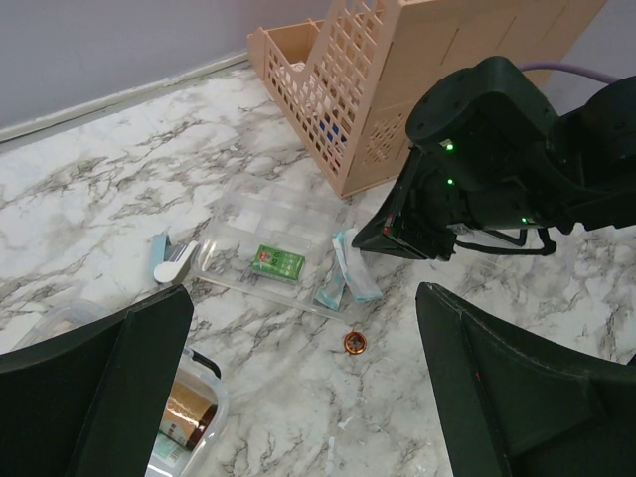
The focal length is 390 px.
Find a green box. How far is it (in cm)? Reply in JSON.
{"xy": [276, 263], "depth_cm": 46.4}
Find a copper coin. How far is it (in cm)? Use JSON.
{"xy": [354, 340], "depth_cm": 45.3}
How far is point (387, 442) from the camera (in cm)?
40.9
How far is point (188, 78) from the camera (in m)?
0.62
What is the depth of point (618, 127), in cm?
21.9
